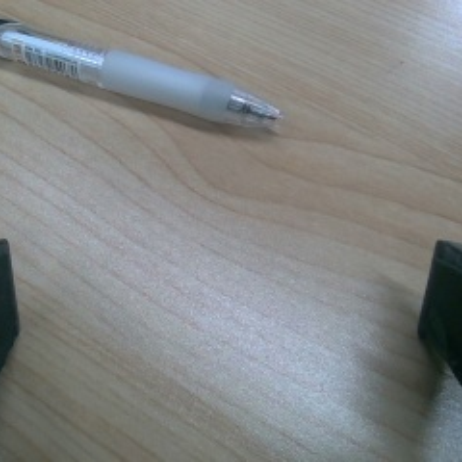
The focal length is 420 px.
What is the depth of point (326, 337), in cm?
9.6
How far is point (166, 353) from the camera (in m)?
0.10
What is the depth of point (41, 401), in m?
0.09
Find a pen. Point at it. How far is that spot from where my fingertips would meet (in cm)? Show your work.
Where the fingertips would meet: at (213, 255), depth ≈ 11.2 cm
Pen: at (120, 72), depth ≈ 12.2 cm
Forward = object depth - fingertip depth = 12.2 - 11.2 = 1.0 cm
Right of the fingertips ≈ -2.6 cm
Down from the fingertips ≈ -5.3 cm
Distance = sqrt(forward^2 + right^2 + down^2) = sqrt(1.0^2 + (-2.6)^2 + (-5.3)^2) = 6.0 cm
